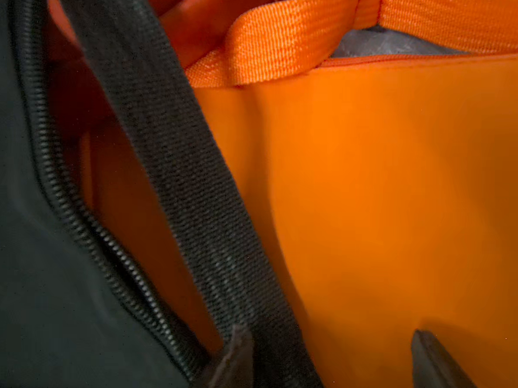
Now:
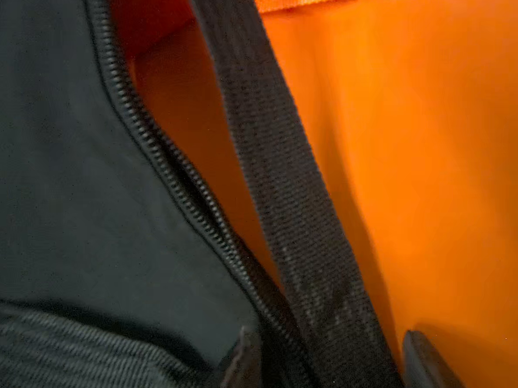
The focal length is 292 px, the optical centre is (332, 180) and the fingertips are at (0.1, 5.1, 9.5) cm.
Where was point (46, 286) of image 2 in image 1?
out of view
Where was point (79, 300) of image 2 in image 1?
[11, 386]
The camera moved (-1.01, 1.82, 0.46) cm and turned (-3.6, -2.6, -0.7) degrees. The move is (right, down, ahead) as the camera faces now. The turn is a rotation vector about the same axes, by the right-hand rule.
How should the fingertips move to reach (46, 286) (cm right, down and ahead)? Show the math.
In image 1: out of view, so can't triangulate
Estimated depth ≈ 9.5 cm
Right of the camera ≈ -9.4 cm
Down from the camera ≈ 3.2 cm
Offset = (right, down, depth) - fingertips = (-9.4, 3.2, 9.5) - (0.1, 5.1, 9.5) = (-9.5, -1.9, 0.0) cm
Is that point where the fingertips would close? no
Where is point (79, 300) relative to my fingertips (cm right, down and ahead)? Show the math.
In image 1: (11, 386)
Lens distortion: small, but non-square pixels can throw off triangulation
Estimated depth ≈ 9.5 cm
Right of the camera ≈ -8.3 cm
Down from the camera ≈ 3.7 cm
Offset = (right, down, depth) - fingertips = (-8.3, 3.7, 9.5) - (0.1, 5.1, 9.5) = (-8.4, -1.4, 0.0) cm
Is that point where the fingertips would close? no
